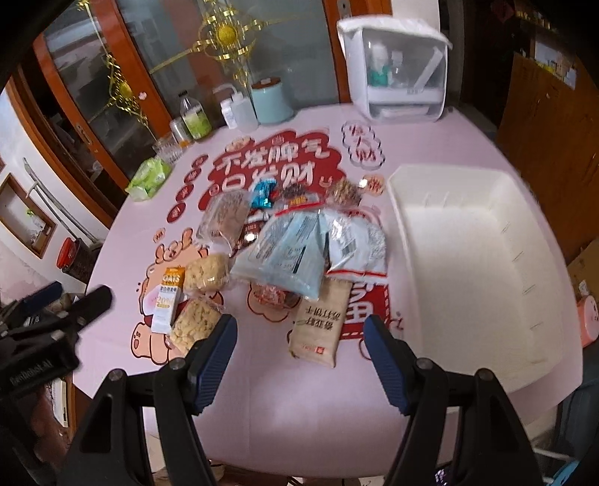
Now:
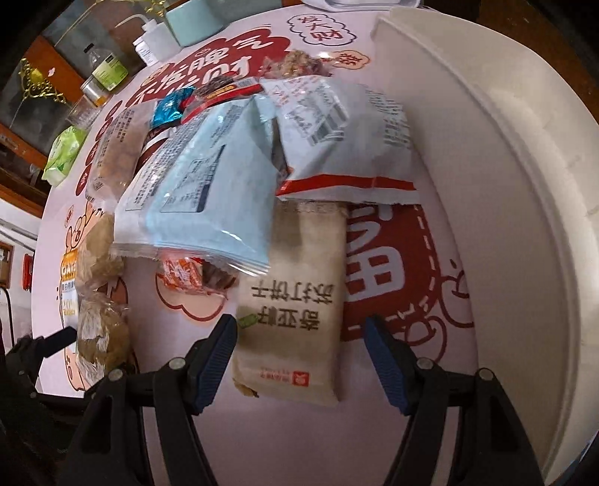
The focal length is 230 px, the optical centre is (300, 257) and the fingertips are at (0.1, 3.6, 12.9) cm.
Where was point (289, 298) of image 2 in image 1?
[322, 315]
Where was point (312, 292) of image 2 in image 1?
[331, 314]
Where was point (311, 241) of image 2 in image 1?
[333, 293]
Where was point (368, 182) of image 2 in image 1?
[362, 273]
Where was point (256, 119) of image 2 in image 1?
[318, 230]
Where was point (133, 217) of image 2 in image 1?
[254, 265]
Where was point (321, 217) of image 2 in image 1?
[340, 284]
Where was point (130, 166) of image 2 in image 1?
[237, 228]
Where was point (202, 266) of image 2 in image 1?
[285, 295]
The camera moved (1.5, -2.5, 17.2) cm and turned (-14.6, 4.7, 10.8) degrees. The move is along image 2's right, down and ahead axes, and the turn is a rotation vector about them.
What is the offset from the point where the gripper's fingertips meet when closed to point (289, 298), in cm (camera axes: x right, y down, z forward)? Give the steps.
Same point in image 1: (322, 315)
Lens distortion: too large to triangulate
Estimated depth ≈ 11.9 cm
Right of the camera = (x − centre x) × depth / focal length = (289 − 300) × 11.9 / 230 = -0.6 cm
Down from the camera = (y − centre y) × depth / focal length = (298 − 257) × 11.9 / 230 = 2.1 cm
Offset = (right, down, depth) − fingertips = (-0.6, 2.1, 11.9) − (0.1, 3.6, 12.9) = (-0.7, -1.5, -1.0) cm
If I closed now, would that point be between the fingertips? maybe
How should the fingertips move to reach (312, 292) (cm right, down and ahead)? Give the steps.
Same point in image 1: (331, 314)
Lens distortion: too large to triangulate
Estimated depth ≈ 11.9 cm
Right of the camera = (x − centre x) × depth / focal length = (312 − 300) × 11.9 / 230 = 0.6 cm
Down from the camera = (y − centre y) × depth / focal length = (292 − 257) × 11.9 / 230 = 1.8 cm
Offset = (right, down, depth) − fingertips = (0.6, 1.8, 11.9) − (0.1, 3.6, 12.9) = (0.5, -1.8, -1.0) cm
If I closed now, would that point be between the fingertips? no
